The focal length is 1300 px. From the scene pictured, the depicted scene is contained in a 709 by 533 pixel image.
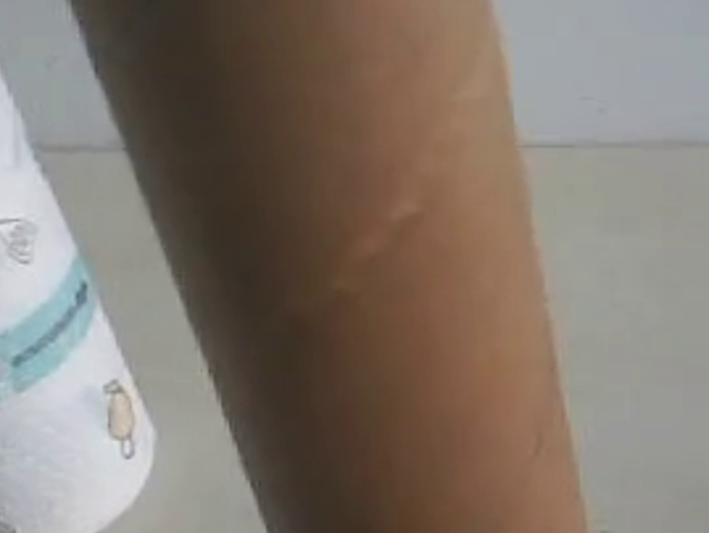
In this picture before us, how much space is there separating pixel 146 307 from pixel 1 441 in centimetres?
15.0

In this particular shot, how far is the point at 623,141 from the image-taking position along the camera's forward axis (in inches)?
22.29

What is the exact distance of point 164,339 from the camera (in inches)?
20.42

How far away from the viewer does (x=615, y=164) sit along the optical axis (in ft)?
1.837

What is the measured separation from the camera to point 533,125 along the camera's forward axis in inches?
22.72

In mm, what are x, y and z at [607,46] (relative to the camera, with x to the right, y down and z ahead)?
(106, -92, 543)

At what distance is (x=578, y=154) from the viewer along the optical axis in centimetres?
57.3

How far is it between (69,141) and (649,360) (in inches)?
14.05

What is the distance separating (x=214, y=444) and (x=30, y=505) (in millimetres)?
68

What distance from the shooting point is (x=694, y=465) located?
1.285 ft

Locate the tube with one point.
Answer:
(336, 304)

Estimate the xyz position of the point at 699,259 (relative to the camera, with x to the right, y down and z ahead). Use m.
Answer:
(0.130, -0.002, 0.485)

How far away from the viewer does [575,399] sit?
1.412ft

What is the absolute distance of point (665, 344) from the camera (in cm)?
44.6
